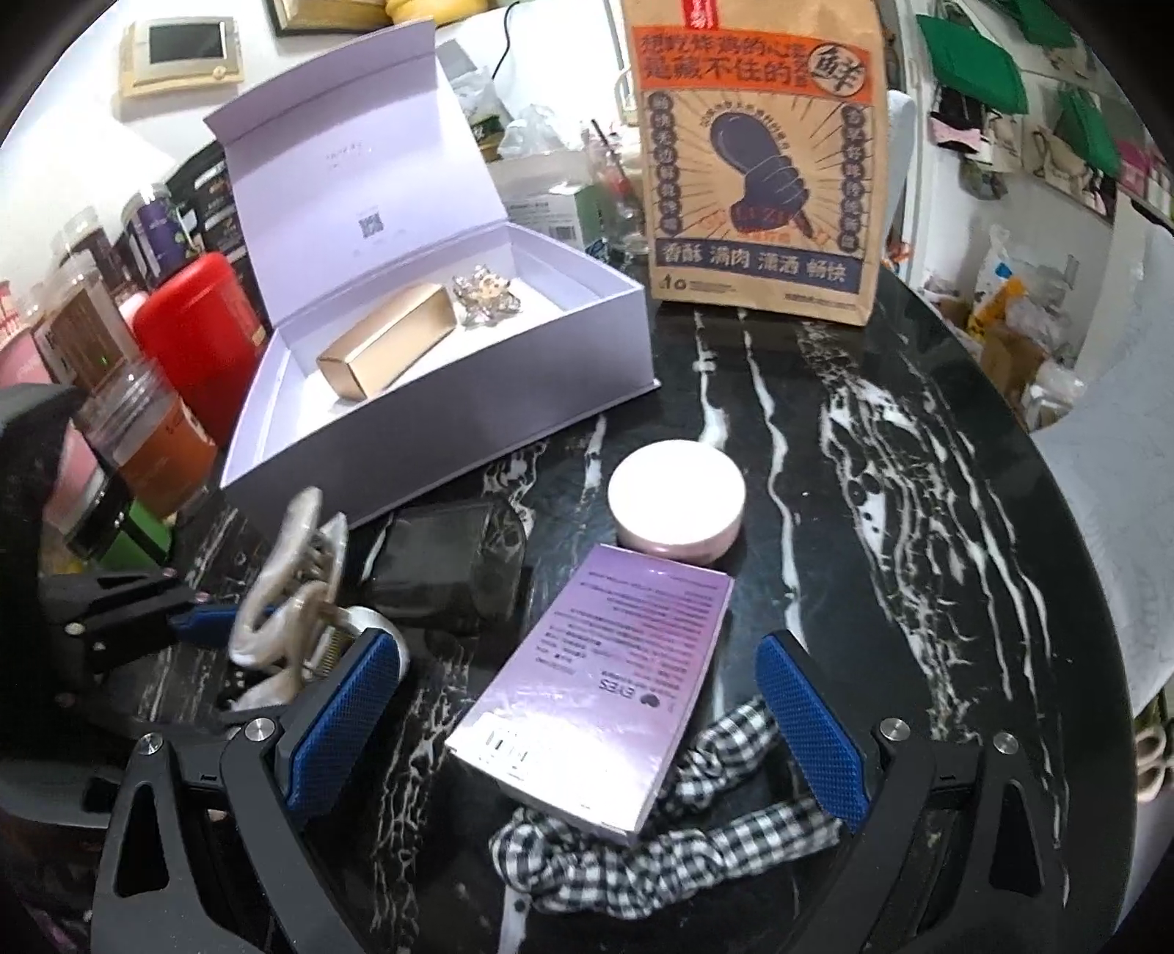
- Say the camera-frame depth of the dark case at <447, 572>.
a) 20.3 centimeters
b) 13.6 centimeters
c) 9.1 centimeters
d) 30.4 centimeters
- b) 13.6 centimeters
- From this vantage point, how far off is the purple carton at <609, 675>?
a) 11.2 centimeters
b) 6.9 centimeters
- a) 11.2 centimeters
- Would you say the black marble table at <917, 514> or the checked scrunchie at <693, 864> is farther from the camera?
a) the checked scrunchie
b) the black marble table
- b) the black marble table
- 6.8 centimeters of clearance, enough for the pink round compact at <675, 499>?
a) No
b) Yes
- b) Yes
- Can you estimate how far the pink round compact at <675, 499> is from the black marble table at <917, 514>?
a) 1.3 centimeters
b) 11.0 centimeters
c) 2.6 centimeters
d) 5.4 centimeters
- b) 11.0 centimeters
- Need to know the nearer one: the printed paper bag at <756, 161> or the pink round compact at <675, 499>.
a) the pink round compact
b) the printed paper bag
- a) the pink round compact
